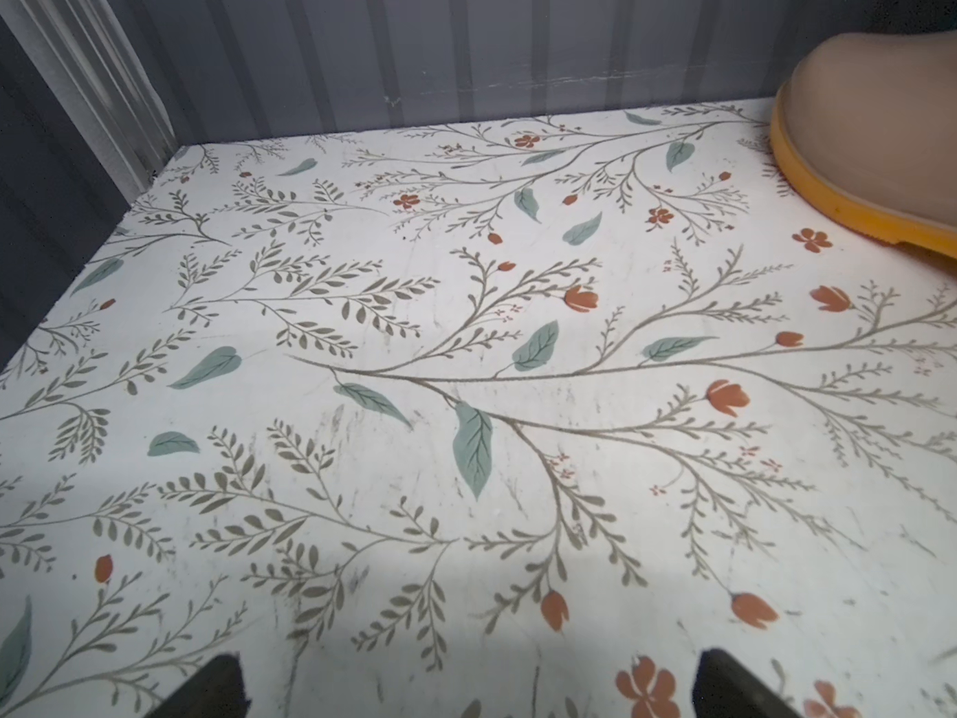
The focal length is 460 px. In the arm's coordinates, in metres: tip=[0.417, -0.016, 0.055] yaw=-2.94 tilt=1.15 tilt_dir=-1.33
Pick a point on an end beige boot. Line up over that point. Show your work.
End beige boot: pixel (949, 142)
Going straight down, the gripper lands at: (479, 706)
Offset right in the picture ≈ 0.201 m
Offset up in the picture ≈ 0.178 m
Picture right, in the arm's axes = (cos(yaw), sin(yaw)) = (cos(-2.94), sin(-2.94)) = (-0.980, -0.200)
Picture up, in the arm's axes = (-sin(yaw), cos(yaw)) = (0.200, -0.980)
Move = offset right * picture right + offset up * picture up = 0.201 * (-0.980, -0.200) + 0.178 * (0.200, -0.980) = (-0.161, -0.215) m
Goal = tip + move = (0.417, -0.016) + (-0.161, -0.215) = (0.256, -0.231) m
Length of the move = sqrt((-0.161)^2 + (-0.215)^2) = 0.269 m
Lined up before moving (within 0.02 m)? 0.269 >= 0.02, so no
